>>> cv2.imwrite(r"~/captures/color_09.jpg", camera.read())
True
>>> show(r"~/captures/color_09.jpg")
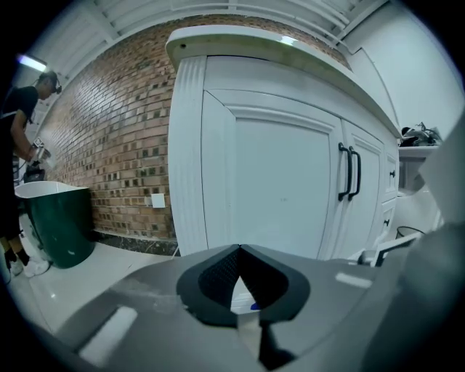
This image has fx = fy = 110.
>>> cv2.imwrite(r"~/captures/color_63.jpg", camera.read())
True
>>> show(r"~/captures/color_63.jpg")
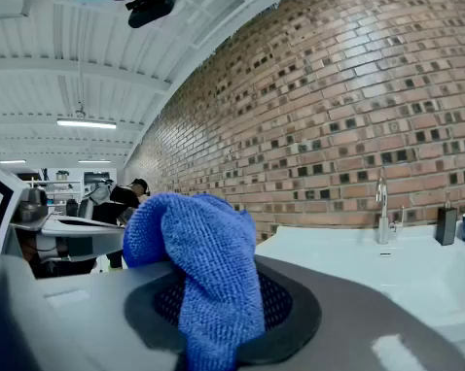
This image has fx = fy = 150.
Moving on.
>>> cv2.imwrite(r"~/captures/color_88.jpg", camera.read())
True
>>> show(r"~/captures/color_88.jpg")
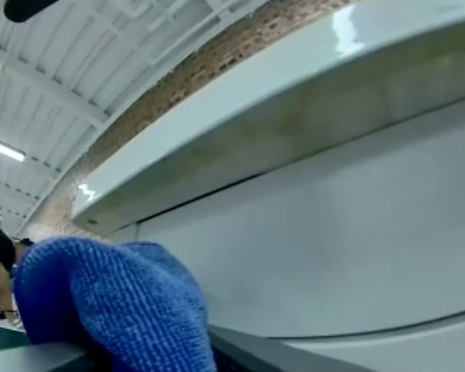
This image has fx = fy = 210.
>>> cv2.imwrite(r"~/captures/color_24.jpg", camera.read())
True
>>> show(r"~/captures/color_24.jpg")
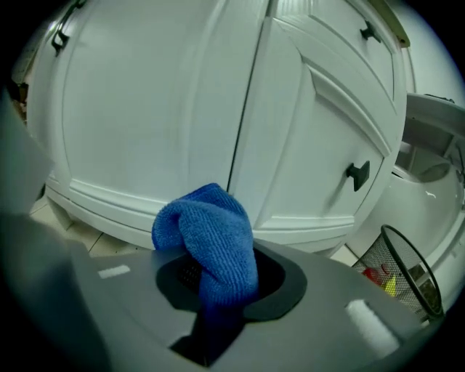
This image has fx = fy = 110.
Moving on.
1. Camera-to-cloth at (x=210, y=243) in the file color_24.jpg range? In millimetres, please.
about 64 mm
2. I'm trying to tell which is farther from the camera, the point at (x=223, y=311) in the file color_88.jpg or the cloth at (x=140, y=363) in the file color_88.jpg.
the point at (x=223, y=311) in the file color_88.jpg
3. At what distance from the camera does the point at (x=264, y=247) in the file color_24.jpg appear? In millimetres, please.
about 79 mm
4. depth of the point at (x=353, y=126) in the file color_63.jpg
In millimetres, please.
about 514 mm
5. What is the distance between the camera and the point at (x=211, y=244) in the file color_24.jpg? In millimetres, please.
about 64 mm
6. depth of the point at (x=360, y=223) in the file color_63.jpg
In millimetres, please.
about 518 mm
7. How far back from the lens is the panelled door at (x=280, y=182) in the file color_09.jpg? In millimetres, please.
about 167 mm
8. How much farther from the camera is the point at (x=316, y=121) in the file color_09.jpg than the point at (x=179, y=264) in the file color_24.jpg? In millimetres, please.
96 mm
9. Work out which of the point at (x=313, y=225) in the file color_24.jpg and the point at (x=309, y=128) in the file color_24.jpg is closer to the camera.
the point at (x=309, y=128) in the file color_24.jpg
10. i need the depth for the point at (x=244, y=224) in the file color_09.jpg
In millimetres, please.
about 169 mm
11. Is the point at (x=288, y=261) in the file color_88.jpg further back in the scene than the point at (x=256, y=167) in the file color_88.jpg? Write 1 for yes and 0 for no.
0
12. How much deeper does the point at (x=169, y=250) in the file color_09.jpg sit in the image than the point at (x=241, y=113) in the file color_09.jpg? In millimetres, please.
about 485 mm
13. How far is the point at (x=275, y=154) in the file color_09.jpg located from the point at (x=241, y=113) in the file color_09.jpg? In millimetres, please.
about 81 mm
